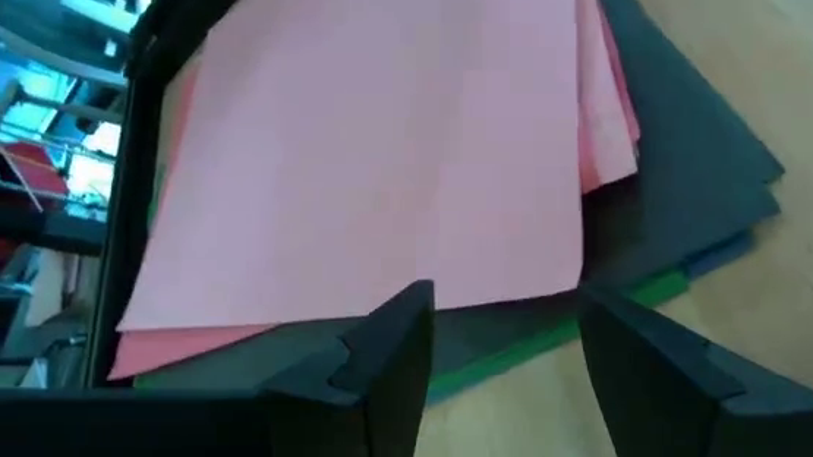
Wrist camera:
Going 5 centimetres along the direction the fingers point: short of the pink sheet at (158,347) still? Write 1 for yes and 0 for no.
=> 1
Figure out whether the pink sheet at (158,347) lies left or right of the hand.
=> left
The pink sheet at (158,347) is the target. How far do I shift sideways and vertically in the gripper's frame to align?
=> 18.1 centimetres left; 9.9 centimetres down
